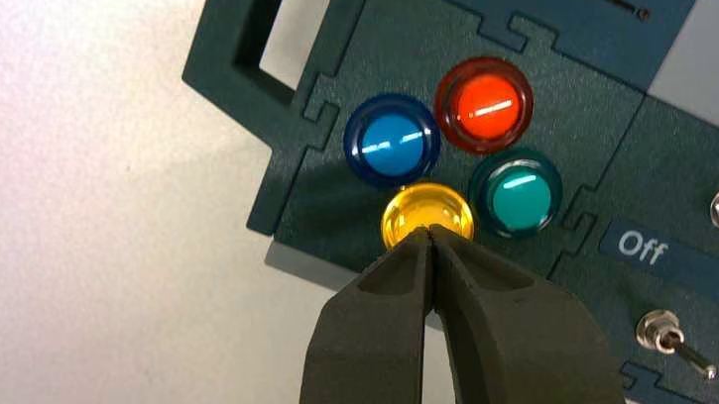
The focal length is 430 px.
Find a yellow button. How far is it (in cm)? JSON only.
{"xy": [427, 209], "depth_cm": 14.9}
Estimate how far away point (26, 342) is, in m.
0.260
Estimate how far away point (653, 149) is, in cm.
15.1
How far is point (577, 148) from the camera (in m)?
0.150
